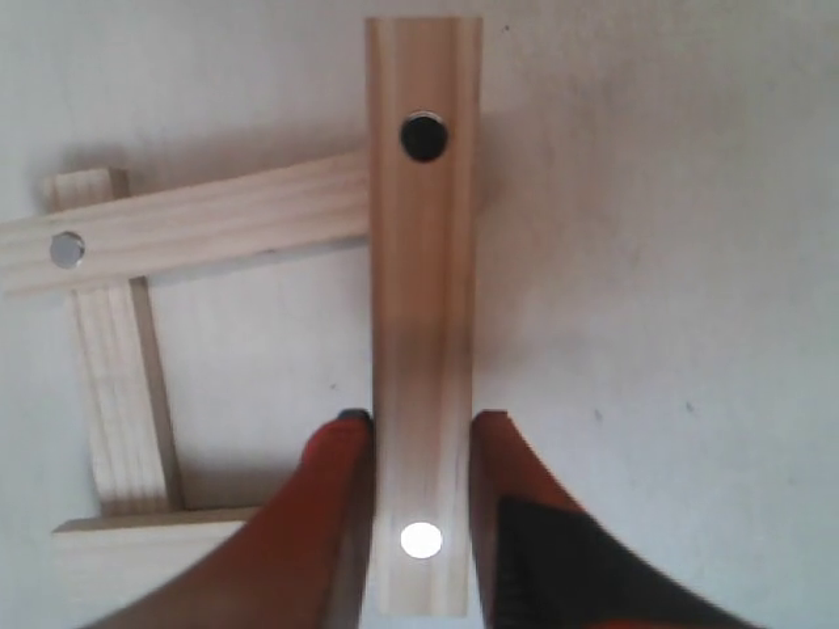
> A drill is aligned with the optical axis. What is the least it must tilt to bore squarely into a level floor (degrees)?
15°.
